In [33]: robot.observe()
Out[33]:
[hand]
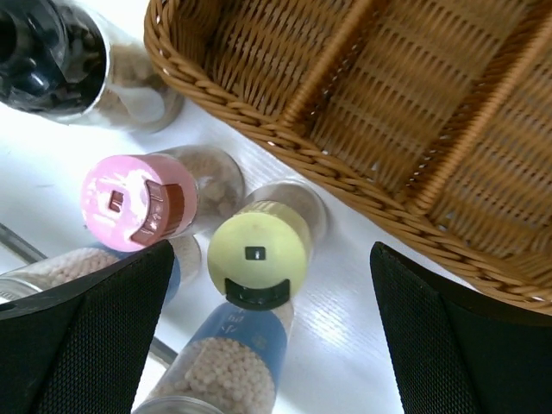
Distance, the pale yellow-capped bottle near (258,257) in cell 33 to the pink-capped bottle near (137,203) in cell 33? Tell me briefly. I get 62 millimeters.
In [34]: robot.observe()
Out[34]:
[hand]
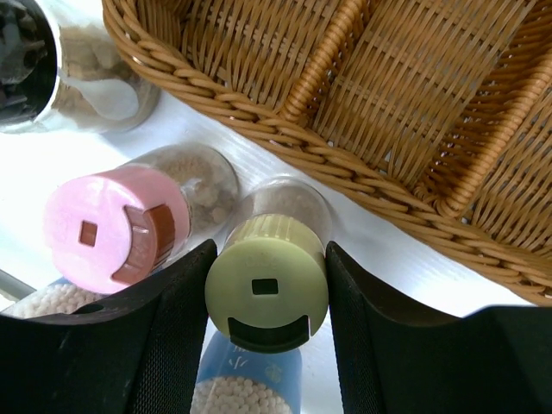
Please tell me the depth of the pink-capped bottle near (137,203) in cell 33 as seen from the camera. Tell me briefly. Its depth is about 157 millimeters.
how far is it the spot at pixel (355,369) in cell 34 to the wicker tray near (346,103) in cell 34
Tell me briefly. Approximately 156 millimeters.
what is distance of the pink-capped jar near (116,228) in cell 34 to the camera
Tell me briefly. Depth: 123 millimeters.
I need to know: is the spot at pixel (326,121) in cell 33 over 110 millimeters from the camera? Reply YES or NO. YES
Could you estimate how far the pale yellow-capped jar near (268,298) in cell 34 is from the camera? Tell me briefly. The camera is 118 millimeters from the pale yellow-capped jar near (268,298) in cell 34.
